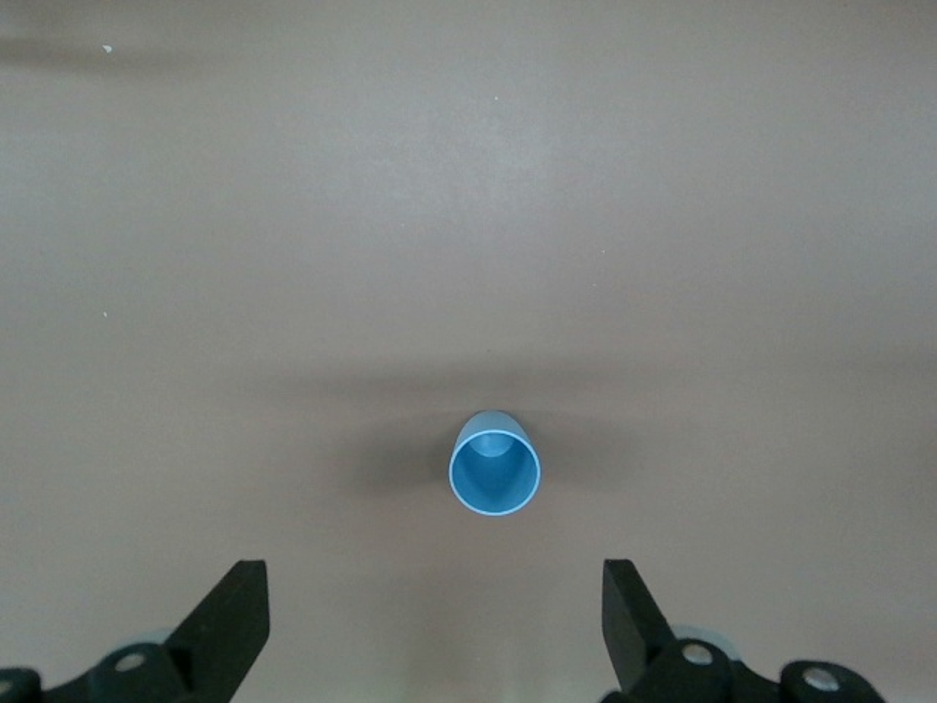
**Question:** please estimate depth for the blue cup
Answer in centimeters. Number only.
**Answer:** 58.2

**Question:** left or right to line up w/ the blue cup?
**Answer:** right

